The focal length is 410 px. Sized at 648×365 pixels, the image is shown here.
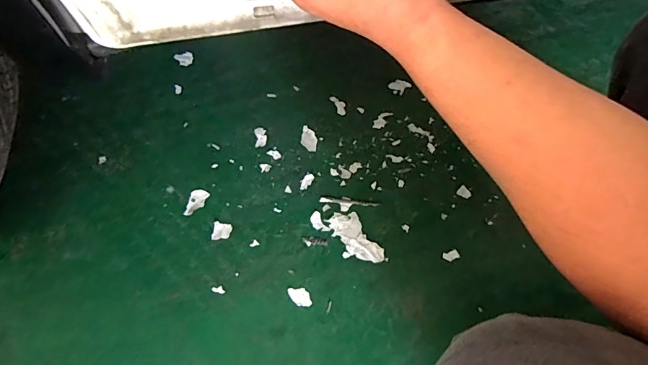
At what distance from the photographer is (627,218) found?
224 millimetres

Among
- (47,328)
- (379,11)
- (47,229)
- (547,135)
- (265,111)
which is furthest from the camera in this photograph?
(265,111)

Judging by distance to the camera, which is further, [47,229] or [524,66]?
[47,229]

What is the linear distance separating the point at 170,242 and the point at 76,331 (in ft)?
0.559

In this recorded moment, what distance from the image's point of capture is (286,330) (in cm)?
58.6

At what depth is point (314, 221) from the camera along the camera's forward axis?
0.672 metres

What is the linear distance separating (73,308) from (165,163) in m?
0.266

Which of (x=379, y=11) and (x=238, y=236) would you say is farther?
(x=238, y=236)

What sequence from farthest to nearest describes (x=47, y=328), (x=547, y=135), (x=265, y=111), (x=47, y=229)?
1. (x=265, y=111)
2. (x=47, y=229)
3. (x=47, y=328)
4. (x=547, y=135)

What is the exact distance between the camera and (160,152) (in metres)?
0.736

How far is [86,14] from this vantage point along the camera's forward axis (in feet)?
1.216

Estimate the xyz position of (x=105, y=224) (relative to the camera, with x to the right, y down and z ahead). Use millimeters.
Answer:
(-348, 67, 657)

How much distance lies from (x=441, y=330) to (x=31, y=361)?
22.13 inches

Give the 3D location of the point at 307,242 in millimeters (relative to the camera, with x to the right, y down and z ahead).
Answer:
(-27, 94, 652)

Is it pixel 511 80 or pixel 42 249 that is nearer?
pixel 511 80

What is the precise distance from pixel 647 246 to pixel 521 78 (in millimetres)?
114

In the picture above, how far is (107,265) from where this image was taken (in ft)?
2.041

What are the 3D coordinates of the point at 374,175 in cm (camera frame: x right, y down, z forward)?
(8.9, -1.2, 72.0)

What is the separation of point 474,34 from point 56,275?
2.121 feet

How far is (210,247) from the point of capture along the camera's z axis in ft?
2.111

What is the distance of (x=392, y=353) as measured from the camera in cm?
57.3

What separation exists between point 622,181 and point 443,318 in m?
0.420

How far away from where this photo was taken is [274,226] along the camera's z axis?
66.5 cm
